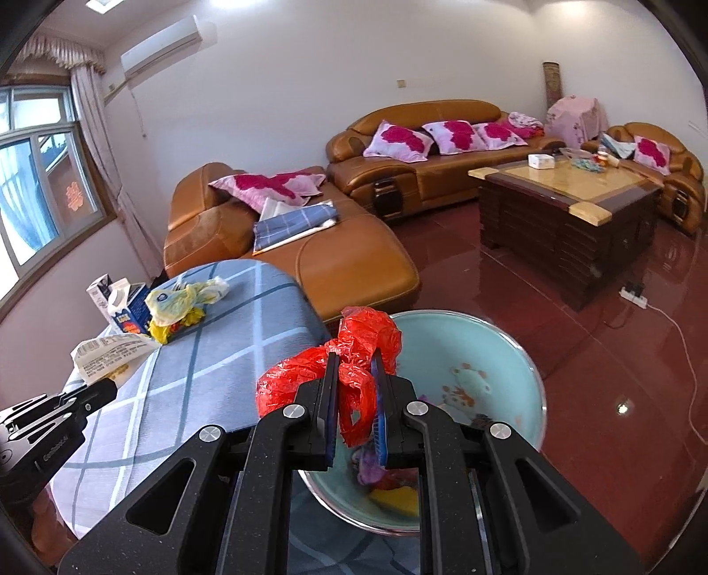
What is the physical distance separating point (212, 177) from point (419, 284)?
131.7 centimetres

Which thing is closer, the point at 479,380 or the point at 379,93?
the point at 479,380

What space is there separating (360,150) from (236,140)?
1139 mm

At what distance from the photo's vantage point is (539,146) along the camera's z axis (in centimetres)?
179.9

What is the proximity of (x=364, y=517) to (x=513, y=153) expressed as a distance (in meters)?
2.451

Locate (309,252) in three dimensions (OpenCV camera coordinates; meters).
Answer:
(-0.147, -0.136, 0.968)

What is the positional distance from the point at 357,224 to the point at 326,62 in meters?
2.068

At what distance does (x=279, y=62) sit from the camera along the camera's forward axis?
179.4 cm

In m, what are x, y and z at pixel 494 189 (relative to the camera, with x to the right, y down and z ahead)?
(0.704, -0.492, 1.142)

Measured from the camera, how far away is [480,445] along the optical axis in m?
0.061

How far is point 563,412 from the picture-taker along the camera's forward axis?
1.973ft

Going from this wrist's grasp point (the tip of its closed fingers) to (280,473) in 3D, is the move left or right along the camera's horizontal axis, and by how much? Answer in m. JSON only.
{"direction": "left", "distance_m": 0.017}

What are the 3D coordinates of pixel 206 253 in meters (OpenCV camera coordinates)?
(-0.640, -0.165, 1.099)

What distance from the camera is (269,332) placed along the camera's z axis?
0.301m

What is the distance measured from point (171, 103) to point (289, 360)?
2.854 metres

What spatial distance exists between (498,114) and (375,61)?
1391 millimetres

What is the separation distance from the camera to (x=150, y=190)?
2.007m

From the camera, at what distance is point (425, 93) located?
2.240 meters

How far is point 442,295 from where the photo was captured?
1218 mm

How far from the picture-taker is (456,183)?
5.854 feet

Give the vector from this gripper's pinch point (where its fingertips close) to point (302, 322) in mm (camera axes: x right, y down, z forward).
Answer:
(-55, -1, 177)

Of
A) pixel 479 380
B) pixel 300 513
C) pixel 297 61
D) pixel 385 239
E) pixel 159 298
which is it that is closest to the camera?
pixel 300 513

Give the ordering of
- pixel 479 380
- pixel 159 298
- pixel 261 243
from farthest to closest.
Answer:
pixel 261 243
pixel 159 298
pixel 479 380

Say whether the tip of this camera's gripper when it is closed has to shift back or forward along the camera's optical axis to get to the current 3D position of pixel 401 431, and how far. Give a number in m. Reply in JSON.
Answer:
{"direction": "back", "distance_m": 0.061}

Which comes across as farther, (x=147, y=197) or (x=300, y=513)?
(x=147, y=197)

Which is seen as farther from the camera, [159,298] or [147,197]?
[147,197]

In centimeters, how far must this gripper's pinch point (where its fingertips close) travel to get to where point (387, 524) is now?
12.7
